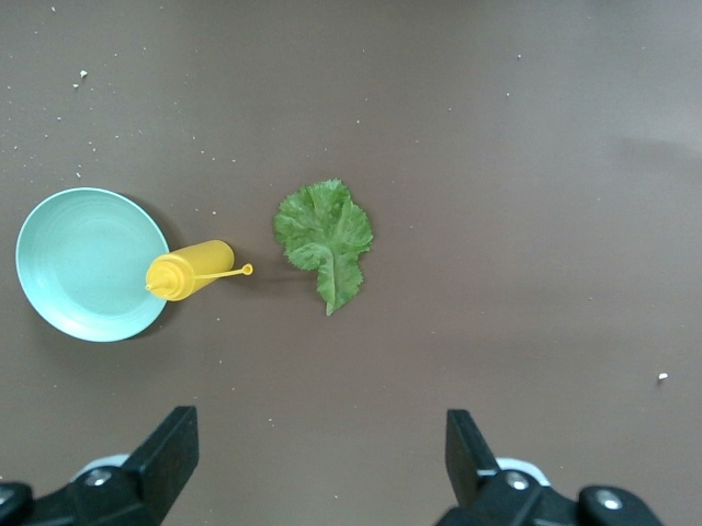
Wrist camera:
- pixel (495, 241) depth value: 54.7 centimeters
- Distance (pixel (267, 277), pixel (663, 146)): 52.7 centimeters
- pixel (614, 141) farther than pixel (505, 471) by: 41.5 centimeters
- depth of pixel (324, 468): 60.4 centimeters
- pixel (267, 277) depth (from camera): 55.8 centimeters
